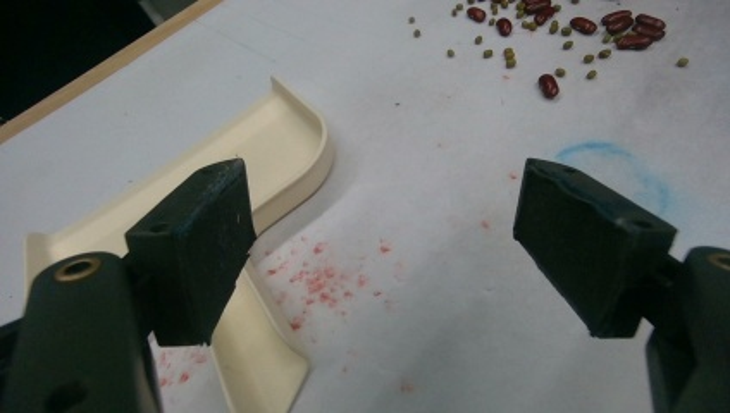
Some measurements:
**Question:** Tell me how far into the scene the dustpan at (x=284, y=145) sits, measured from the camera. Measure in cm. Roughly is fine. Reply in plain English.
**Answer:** From where the picture was taken, the dustpan at (x=284, y=145) is about 23 cm away.

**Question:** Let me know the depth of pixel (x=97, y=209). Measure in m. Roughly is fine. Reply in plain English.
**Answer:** The depth of pixel (x=97, y=209) is 0.24 m.

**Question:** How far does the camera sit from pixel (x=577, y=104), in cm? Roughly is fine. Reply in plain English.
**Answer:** Seen from the camera, pixel (x=577, y=104) lies at a depth of 19 cm.

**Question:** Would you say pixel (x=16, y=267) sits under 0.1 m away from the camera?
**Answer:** nope

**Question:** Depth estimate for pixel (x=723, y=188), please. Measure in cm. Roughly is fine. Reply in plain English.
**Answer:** Pixel (x=723, y=188) appears at a camera distance of 15 cm.

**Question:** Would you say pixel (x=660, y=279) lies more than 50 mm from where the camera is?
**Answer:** yep

